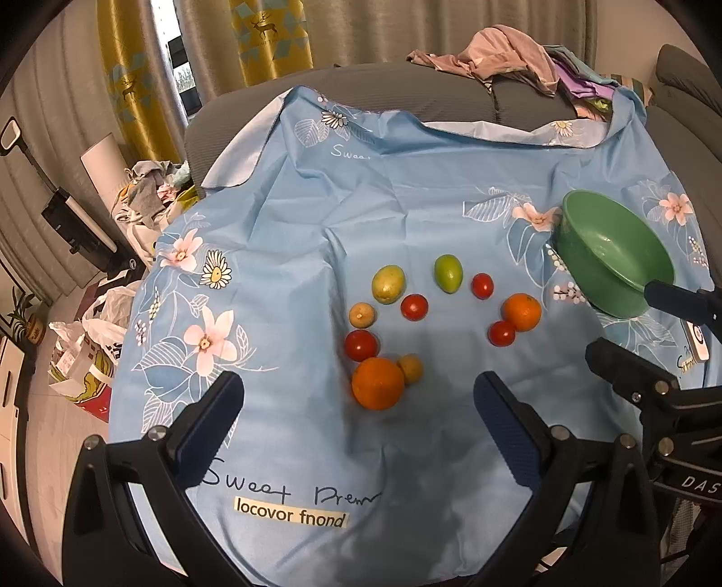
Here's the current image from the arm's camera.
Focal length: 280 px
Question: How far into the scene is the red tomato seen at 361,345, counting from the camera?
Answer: 0.253m

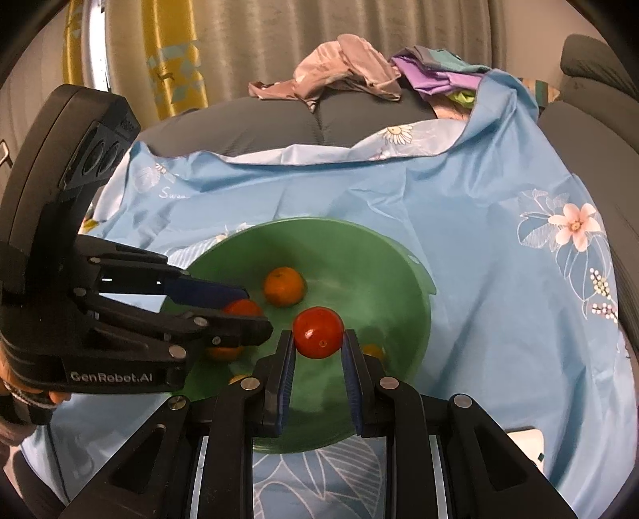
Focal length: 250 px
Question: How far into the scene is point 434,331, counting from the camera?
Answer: 0.218m

